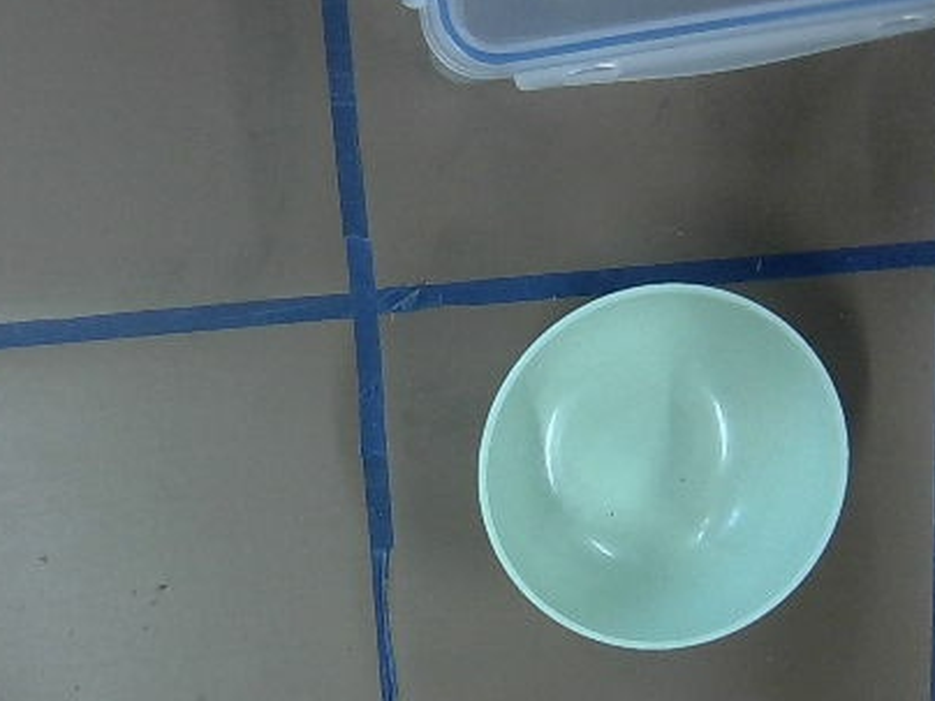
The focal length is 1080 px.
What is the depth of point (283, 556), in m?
0.447
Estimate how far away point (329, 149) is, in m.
0.417
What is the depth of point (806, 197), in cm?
42.6
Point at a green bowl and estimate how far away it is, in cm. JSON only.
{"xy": [667, 449], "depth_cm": 43.9}
